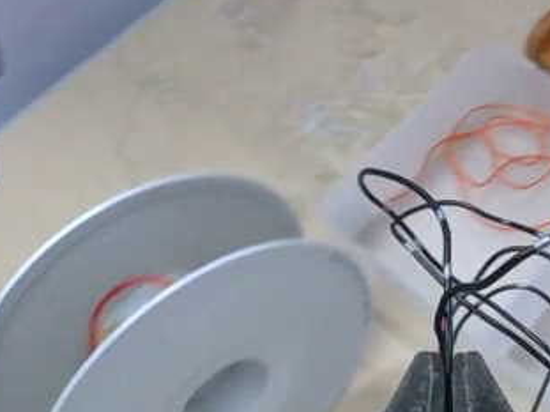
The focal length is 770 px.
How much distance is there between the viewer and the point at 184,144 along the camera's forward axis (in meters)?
0.660

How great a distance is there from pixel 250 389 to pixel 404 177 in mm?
196

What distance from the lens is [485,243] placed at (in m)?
0.506

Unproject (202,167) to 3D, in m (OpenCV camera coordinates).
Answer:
(-0.053, -0.029, 0.641)

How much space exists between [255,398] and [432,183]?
0.210 metres

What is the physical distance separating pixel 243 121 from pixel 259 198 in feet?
0.745

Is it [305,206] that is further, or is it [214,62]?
[214,62]

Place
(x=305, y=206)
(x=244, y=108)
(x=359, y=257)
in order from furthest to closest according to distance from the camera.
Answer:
(x=244, y=108), (x=305, y=206), (x=359, y=257)

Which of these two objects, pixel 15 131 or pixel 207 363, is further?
pixel 15 131

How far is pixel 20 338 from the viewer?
1.262 ft

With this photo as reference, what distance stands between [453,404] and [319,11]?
23.92 inches

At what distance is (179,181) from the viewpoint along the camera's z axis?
0.395m

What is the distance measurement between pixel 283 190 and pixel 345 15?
175mm

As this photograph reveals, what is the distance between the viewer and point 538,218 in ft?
1.639

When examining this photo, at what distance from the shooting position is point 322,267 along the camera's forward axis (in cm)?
39.4

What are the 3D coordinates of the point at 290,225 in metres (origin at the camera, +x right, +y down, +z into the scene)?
(0.011, 0.012, 0.453)

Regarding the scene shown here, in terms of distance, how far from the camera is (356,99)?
619 mm

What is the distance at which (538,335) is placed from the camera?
1.499ft

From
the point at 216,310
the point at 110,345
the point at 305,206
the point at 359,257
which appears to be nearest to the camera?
the point at 110,345

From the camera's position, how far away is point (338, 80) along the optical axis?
2.085 feet

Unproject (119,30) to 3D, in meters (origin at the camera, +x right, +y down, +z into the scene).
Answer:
(-0.142, -0.165, 0.809)

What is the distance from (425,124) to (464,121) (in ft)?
0.130

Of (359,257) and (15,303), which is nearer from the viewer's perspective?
(15,303)
